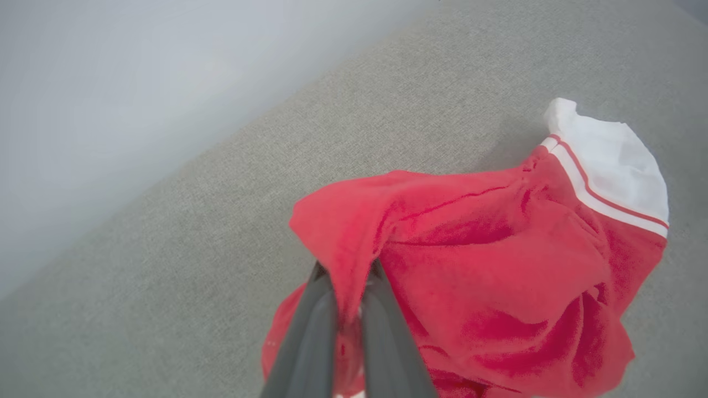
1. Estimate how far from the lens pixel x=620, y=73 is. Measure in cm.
About 30cm.
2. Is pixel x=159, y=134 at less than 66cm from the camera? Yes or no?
Yes.
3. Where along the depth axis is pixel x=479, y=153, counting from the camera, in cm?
About 27cm.
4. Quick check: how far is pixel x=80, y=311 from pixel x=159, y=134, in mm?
About 215mm.
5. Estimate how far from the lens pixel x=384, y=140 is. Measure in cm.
About 28cm.
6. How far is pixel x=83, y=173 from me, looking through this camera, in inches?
About 12in.
